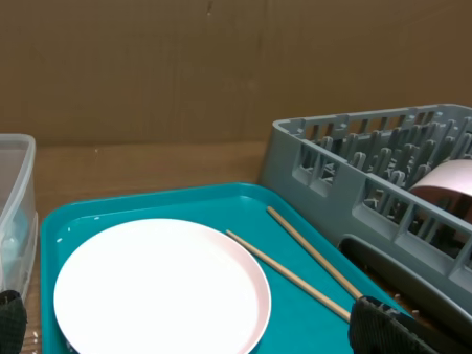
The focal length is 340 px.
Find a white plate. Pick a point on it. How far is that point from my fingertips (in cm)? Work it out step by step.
Where the fingertips would meet: pixel (186, 310), depth: about 9.5 cm
White plate: pixel (161, 293), depth: about 31.3 cm
Ahead = object depth - fingertip depth = 31.3 - 9.5 = 21.8 cm
Right of the fingertips: about -2.5 cm
Down from the fingertips: about 6.2 cm
Straight-line distance = sqrt(ahead^2 + right^2 + down^2) = sqrt(21.8^2 + (-2.5)^2 + 6.2^2) = 22.8 cm
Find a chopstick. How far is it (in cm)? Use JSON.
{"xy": [273, 263], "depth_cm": 35.9}
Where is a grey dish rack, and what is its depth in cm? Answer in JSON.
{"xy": [345, 146], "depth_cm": 55.7}
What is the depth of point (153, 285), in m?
0.321
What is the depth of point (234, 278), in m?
0.328
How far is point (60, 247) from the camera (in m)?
0.359
